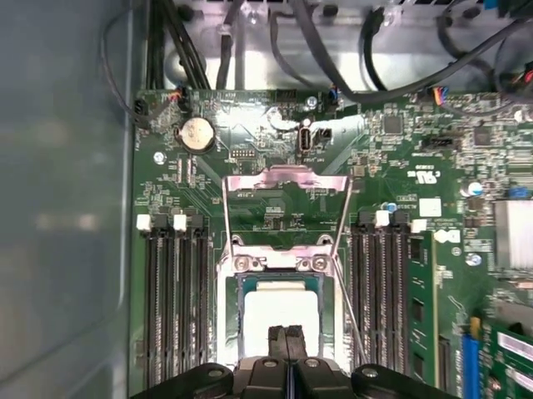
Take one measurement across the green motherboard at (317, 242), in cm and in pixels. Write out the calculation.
Physical span ≈ 22.9 cm
Edges: (131, 241), (495, 244)
Apparent span = sqrt((495 - 131)^2 + (244 - 241)^2) = 364 px
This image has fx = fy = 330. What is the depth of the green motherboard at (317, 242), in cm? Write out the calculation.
Depth = focal length * physical span / apparent span = 330 * 22.9 / 364 = 20.8 cm
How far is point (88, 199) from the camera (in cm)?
15.8
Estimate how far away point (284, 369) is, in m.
0.109
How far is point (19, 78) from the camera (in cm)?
11.2
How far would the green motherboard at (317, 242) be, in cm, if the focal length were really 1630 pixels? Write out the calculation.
Depth = focal length * physical span / apparent span = 1630 * 22.9 / 364 = 102.5 cm
